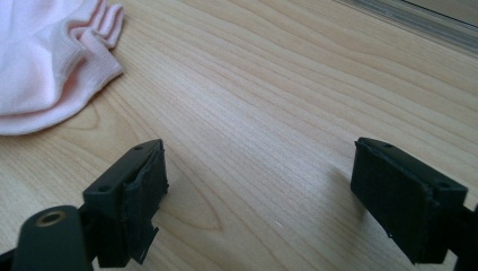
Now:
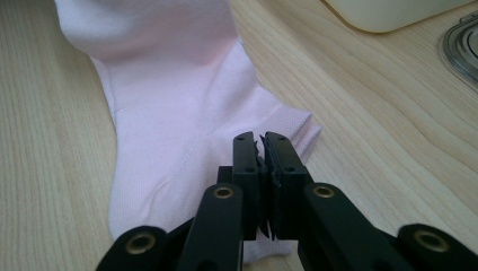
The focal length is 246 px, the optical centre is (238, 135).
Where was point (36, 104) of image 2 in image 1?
out of view
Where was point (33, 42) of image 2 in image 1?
out of view
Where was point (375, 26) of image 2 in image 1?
out of view
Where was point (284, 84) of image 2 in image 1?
out of view
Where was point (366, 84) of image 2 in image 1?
out of view
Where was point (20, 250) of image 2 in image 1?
out of view
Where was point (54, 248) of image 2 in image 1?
out of view
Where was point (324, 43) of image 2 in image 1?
out of view
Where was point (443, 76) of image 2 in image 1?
out of view
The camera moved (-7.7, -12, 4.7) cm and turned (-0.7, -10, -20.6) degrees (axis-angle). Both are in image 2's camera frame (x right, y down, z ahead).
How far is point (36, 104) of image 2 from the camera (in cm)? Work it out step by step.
Match in image 1: out of view, so can't triangulate
Estimated depth ≈ 13.8 cm
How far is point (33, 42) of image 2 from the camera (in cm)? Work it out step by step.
Match in image 1: out of view, so can't triangulate
Estimated depth ≈ 16.1 cm
